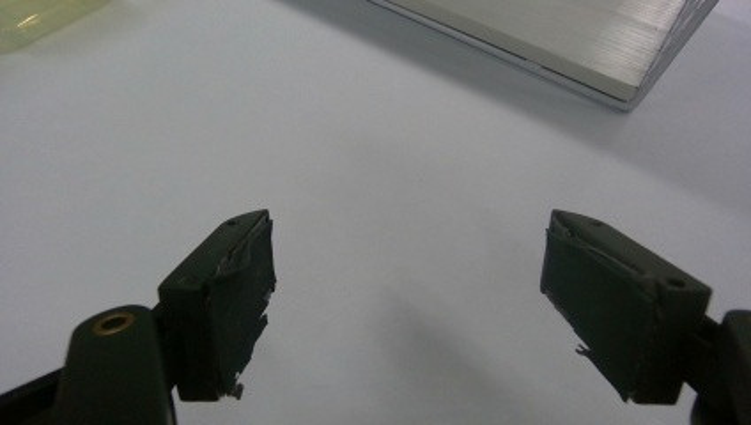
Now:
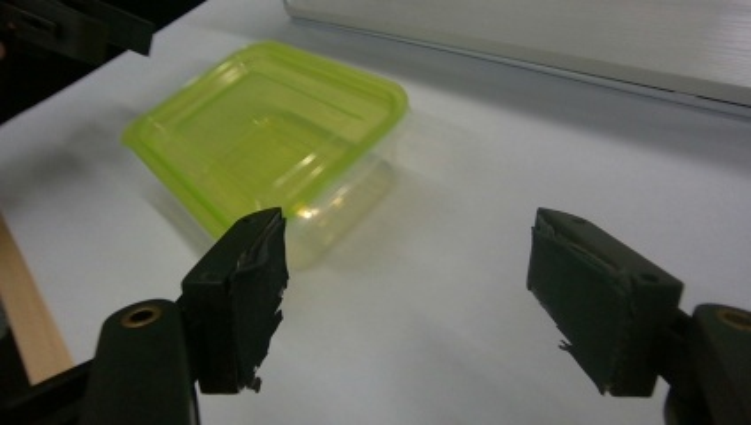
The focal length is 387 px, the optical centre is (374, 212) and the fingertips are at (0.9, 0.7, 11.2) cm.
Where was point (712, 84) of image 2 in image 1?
[567, 62]
